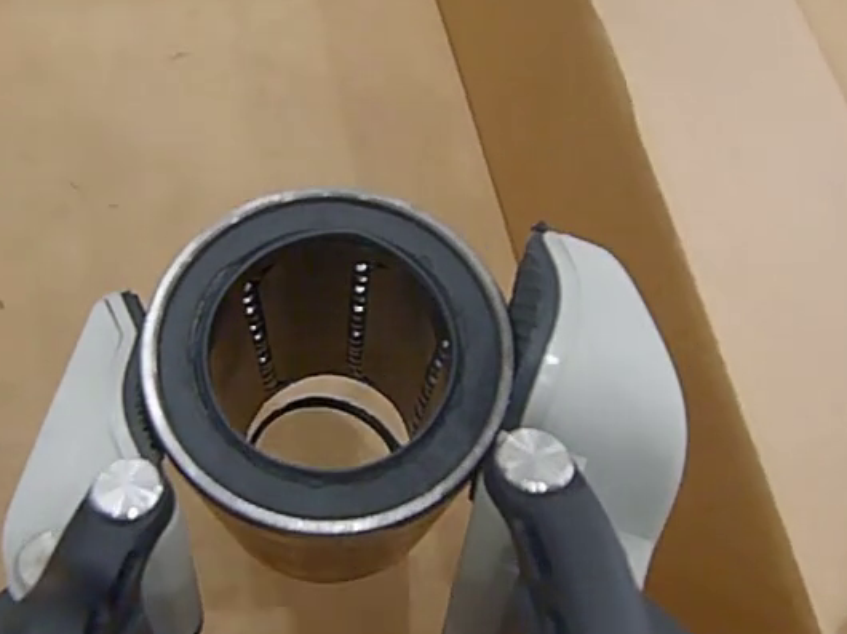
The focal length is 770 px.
Question: From this view, does the bearing appear wider than 1 inch? Answer yes or no.
Answer: yes

Question: How far should the cardboard box near column 131, row 42 move left/right, up/down and forward/back, in the camera's frame, to reach where the bearing near column 195, row 400 is? (Unit: inches)
Answer: right by 2.0, down by 3.8, back by 5.6

